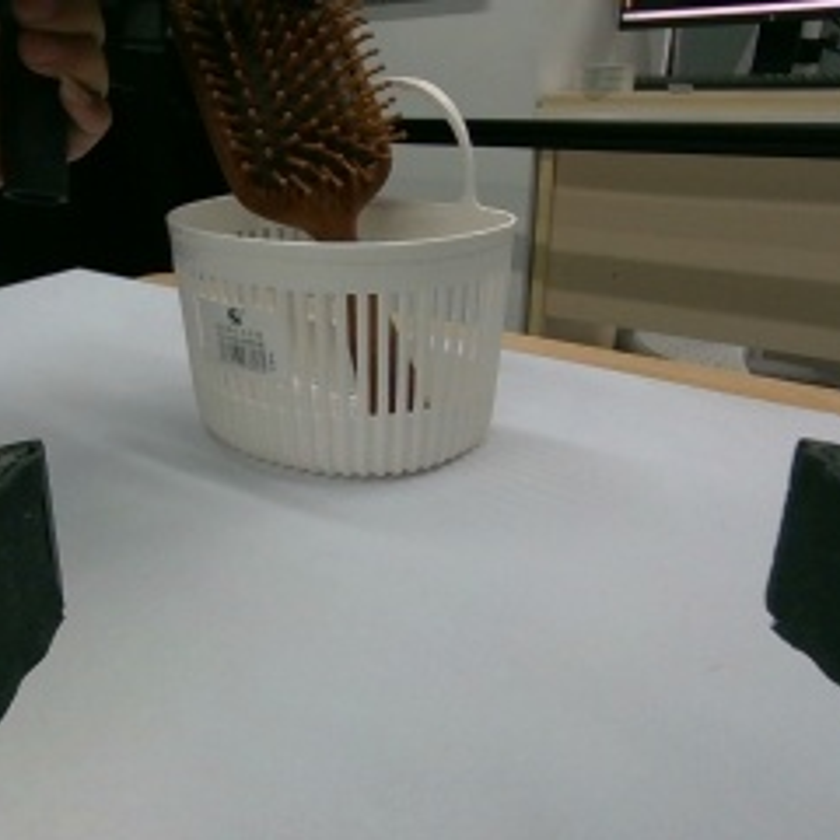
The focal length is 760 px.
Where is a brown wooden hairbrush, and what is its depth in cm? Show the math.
Position in the image: (288, 89)
Opposite edges: (213, 137), (375, 81)
Span in pixels = √((375 − 213)² + (137 − 81)²) = 171 px
True span ≈ 7.5 cm
Distance = focal length × true span ÷ span in pixels = 760 × 7.5 ÷ 171 = 33.3 cm
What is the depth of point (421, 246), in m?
0.283
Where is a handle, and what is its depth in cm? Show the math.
Position in the image: (33, 120)
Opposite edges: (3, 104), (59, 99)
Span in pixels = √((59 − 3)² + (104 − 99)²) = 56 px
True span ≈ 2.0 cm
Distance = focal length × true span ÷ span in pixels = 760 × 2.0 ÷ 56 = 27.1 cm
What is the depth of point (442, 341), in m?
0.307
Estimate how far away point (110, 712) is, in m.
0.207
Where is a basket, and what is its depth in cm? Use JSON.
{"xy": [344, 330], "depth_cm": 29.4}
